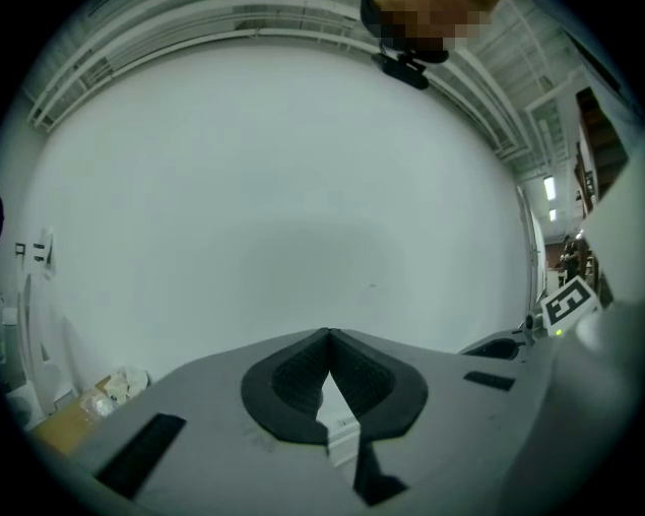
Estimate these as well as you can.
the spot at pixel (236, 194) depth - 0.36 metres
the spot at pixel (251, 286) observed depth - 0.35 metres
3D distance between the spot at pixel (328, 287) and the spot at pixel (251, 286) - 0.20 metres
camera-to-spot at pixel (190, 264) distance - 0.32 metres
